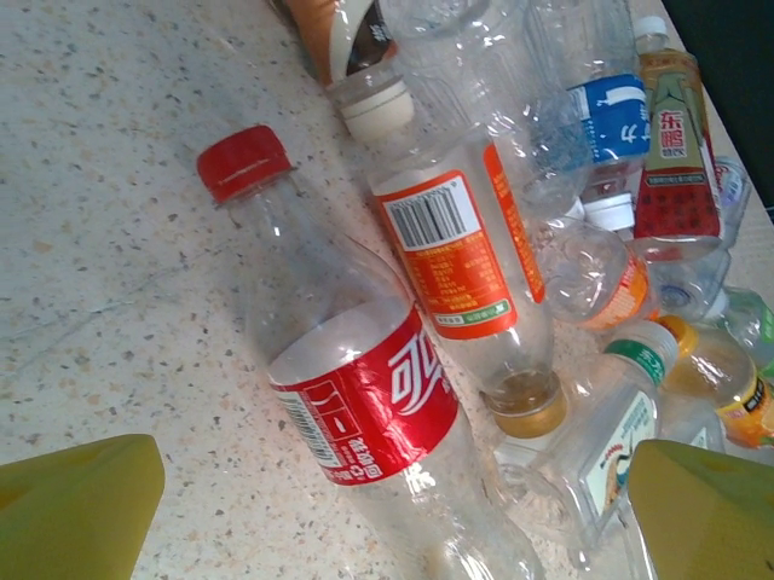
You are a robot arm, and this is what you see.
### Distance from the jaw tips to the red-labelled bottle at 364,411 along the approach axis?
0.054 m

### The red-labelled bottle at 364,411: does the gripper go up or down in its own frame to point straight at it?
down

